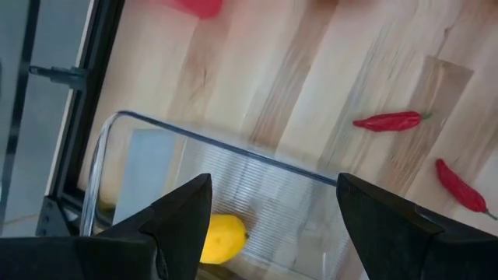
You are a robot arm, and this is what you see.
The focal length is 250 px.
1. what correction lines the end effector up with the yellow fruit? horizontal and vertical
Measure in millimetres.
39 to the left and 115 down
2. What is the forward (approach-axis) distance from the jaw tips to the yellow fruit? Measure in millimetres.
101
